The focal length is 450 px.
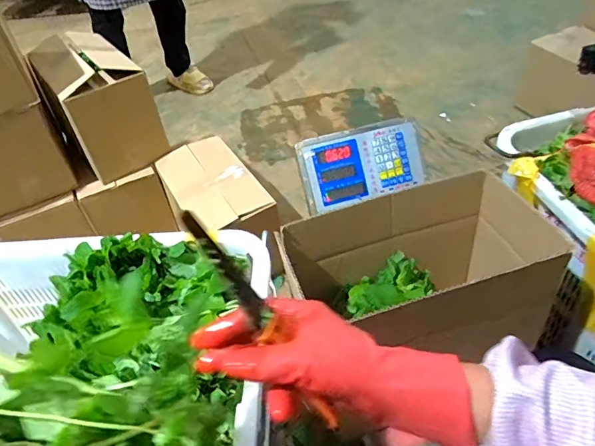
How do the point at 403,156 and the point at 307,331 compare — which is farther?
the point at 403,156

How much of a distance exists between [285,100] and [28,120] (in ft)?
2.853

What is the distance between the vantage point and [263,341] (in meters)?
0.329

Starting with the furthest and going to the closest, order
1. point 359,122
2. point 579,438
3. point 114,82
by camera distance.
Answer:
point 359,122 > point 114,82 > point 579,438

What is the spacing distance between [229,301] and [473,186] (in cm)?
41.2

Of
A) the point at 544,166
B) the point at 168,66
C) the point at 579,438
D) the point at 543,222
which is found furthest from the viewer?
the point at 168,66

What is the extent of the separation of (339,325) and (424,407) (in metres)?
0.081

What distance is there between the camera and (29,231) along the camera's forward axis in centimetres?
100.7

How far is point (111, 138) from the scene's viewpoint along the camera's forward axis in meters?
0.988

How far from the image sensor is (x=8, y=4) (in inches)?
90.04

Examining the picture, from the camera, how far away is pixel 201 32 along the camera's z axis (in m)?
1.896

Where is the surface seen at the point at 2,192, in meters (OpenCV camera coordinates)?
(-0.623, -0.065, 0.946)

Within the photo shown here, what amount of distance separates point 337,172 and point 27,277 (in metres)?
0.568

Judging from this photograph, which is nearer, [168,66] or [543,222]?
[543,222]

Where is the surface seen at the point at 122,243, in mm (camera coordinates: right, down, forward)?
(-254, 29, 649)

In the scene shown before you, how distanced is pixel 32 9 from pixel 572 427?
9.217 feet

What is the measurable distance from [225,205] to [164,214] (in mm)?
244

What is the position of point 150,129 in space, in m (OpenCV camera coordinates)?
(-0.335, -0.213, 1.018)

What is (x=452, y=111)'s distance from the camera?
54.38 inches

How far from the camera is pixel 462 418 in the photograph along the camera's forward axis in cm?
31.6

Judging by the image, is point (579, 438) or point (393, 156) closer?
point (579, 438)

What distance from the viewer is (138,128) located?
1.006 meters

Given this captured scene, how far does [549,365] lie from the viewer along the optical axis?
1.060 feet
